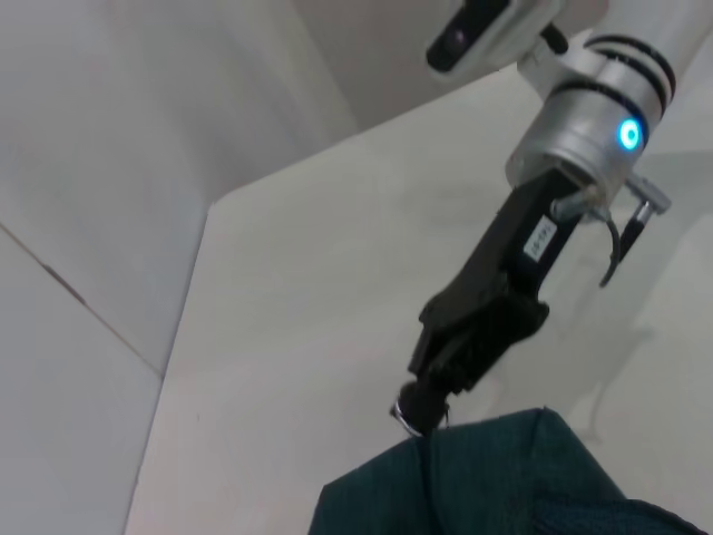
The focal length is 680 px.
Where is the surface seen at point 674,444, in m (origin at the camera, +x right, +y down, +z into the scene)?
(0.171, 0.091, 0.360)

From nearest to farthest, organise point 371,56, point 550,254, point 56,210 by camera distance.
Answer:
1. point 550,254
2. point 56,210
3. point 371,56

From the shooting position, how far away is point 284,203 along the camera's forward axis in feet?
2.36

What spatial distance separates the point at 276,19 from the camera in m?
1.24

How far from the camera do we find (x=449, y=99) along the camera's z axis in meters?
0.71

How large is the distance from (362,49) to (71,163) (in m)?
0.97

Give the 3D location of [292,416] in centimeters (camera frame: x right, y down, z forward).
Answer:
(-4.2, 10.8, 50.4)

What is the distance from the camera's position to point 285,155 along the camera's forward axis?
1.07 meters

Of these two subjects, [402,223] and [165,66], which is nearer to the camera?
[402,223]

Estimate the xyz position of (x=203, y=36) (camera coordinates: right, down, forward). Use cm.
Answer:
(-19.4, -31.1, 90.7)

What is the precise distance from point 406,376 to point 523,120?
0.29 meters

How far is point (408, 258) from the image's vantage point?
0.57 meters

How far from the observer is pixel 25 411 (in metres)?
0.45

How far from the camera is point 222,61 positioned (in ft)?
3.09

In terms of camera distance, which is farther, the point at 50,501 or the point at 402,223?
the point at 402,223

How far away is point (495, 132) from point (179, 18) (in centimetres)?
45.0

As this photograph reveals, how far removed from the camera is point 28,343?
1.528 feet

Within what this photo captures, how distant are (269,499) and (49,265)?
9.28 inches

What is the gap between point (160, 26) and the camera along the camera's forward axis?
0.80m

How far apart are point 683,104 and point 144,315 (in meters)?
0.48

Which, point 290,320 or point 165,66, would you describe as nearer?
point 290,320

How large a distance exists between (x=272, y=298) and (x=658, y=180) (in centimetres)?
33.1

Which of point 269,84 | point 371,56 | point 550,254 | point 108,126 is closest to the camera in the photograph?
point 550,254
